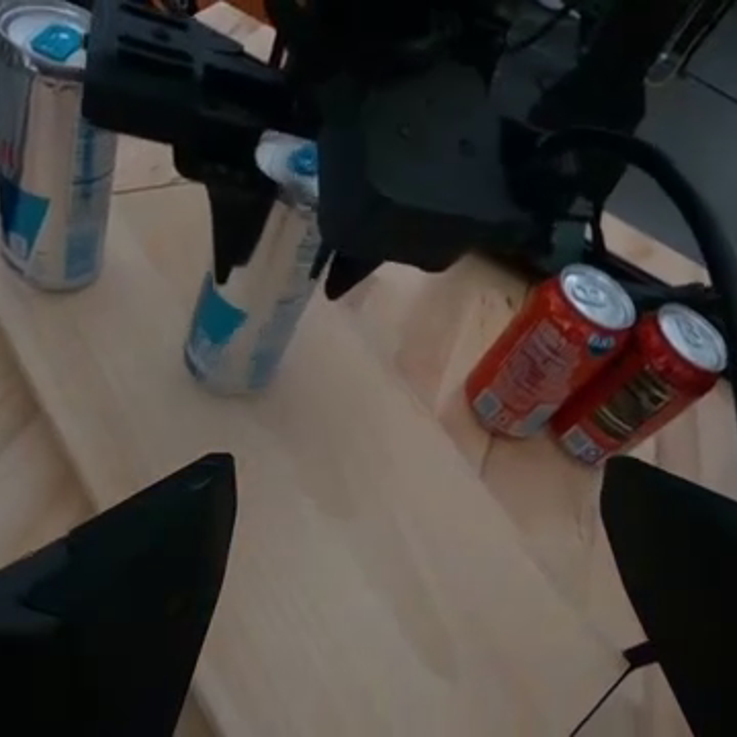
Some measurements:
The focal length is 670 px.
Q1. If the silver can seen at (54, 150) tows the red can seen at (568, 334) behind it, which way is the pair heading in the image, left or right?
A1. Left.

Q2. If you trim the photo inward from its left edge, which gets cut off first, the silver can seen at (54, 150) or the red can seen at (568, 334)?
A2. The silver can.

